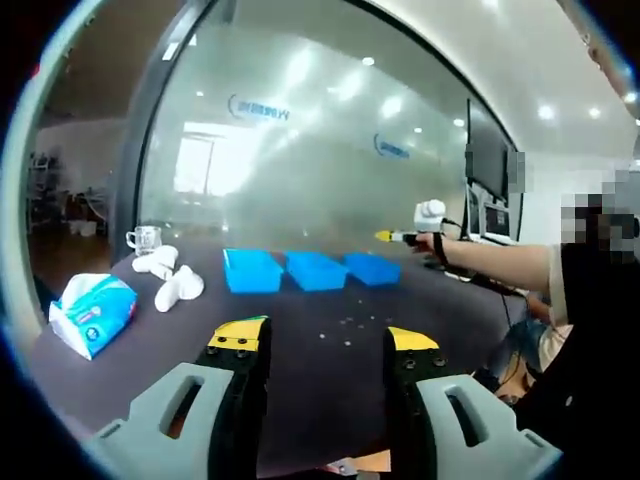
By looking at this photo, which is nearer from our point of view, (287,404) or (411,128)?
(287,404)

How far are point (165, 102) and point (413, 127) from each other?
117.8cm

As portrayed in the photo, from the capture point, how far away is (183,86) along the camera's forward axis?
512mm

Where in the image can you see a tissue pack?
(88, 310)

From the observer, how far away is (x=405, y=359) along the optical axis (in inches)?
2.80

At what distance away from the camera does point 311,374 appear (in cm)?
21.5

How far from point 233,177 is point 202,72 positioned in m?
0.465

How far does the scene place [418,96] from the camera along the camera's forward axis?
975 mm

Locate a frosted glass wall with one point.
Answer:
(300,150)

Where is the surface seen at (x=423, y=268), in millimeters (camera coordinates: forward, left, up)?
(867, -434, -158)

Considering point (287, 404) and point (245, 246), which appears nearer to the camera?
point (287, 404)

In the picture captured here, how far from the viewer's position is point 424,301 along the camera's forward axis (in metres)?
0.486

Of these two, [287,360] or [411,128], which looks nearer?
[287,360]

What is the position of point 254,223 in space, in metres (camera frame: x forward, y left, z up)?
(0.738, 0.258, 0.034)

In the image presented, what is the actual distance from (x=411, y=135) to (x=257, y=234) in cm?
91.4

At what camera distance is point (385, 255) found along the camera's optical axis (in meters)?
1.033

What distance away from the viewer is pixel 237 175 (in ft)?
2.235

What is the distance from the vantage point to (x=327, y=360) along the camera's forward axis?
0.247m

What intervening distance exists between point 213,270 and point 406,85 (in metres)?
1.270

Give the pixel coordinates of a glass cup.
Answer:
[142, 238]
